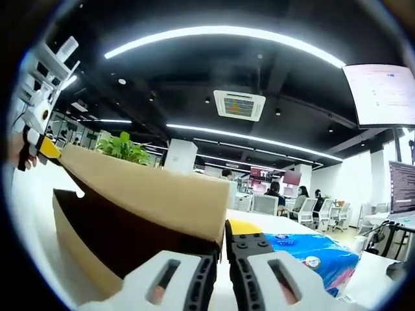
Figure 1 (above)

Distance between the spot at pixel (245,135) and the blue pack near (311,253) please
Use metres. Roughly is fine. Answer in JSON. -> {"estimate_m": 4.1}
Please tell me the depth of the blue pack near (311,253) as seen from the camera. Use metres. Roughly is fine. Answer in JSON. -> {"estimate_m": 0.1}
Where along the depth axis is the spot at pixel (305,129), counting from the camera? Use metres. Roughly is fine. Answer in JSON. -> {"estimate_m": 3.0}
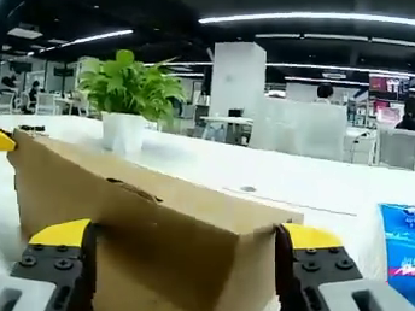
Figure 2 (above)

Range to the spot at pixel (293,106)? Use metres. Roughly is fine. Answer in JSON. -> {"estimate_m": 1.2}
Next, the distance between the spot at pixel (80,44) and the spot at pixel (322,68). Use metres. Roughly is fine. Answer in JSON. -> {"estimate_m": 5.3}
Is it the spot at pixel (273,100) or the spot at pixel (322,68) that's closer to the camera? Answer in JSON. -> {"estimate": "spot at pixel (273,100)"}
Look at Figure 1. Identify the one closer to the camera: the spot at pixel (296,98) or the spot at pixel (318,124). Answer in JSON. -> {"estimate": "spot at pixel (296,98)"}
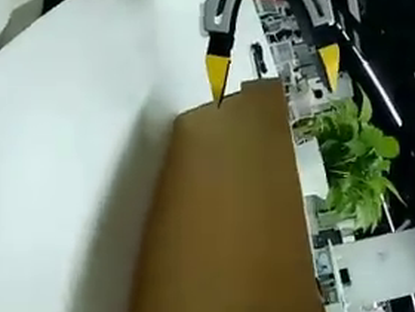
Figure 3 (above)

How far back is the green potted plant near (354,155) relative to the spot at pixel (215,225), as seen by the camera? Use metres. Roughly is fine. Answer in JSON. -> {"estimate_m": 0.5}
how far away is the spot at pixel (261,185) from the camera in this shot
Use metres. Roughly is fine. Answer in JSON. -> {"estimate_m": 0.2}
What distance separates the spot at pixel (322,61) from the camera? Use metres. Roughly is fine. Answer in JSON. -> {"estimate_m": 0.3}
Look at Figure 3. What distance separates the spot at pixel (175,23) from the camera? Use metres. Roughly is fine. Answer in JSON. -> {"estimate_m": 0.4}
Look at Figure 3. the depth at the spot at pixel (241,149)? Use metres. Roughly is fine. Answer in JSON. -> {"estimate_m": 0.2}
